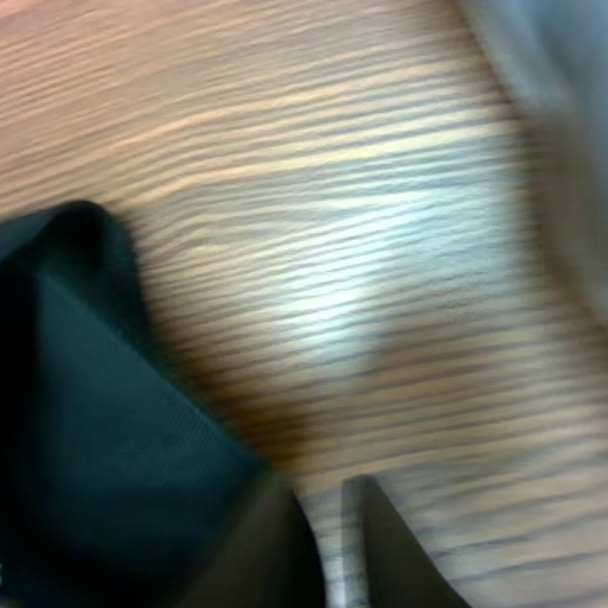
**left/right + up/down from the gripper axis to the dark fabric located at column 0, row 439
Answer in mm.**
left by 110, then down by 50

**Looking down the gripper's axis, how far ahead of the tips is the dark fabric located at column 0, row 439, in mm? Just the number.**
78

